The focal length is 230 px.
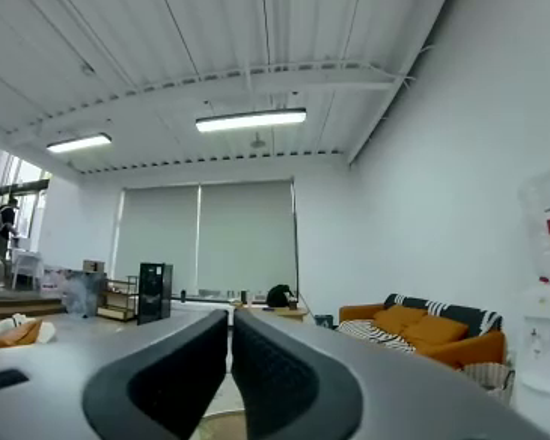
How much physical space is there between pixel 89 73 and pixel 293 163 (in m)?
3.051

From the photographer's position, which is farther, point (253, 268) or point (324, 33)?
point (253, 268)

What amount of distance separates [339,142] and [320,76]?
5.070 feet

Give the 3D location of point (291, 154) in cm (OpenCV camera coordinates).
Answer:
(28.7, -106.7, 365.9)

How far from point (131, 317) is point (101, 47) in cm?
367.4

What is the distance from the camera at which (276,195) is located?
373.7 cm

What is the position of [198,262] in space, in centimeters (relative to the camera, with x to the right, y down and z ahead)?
(-124.2, 72.3, 357.7)

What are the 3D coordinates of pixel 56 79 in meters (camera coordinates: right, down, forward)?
(-2.168, -1.422, 1.404)

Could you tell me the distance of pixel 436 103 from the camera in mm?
1592

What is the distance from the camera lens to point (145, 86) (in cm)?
184.3

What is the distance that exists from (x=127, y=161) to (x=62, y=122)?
150.2cm

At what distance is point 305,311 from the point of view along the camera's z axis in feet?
9.228

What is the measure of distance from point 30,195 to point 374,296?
773.9 centimetres

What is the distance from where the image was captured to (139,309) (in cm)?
270.8

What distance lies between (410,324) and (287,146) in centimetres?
274.2

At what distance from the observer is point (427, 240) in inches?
76.11

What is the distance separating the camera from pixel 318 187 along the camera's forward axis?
3628 mm

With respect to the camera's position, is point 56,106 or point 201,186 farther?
point 201,186

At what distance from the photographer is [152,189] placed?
3757 millimetres

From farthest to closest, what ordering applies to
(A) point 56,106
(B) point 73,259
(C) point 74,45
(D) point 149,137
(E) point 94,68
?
(B) point 73,259
(D) point 149,137
(A) point 56,106
(E) point 94,68
(C) point 74,45

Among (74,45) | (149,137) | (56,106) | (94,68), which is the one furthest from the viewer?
(149,137)

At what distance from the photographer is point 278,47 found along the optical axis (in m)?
1.643

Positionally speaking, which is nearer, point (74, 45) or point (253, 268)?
point (74, 45)
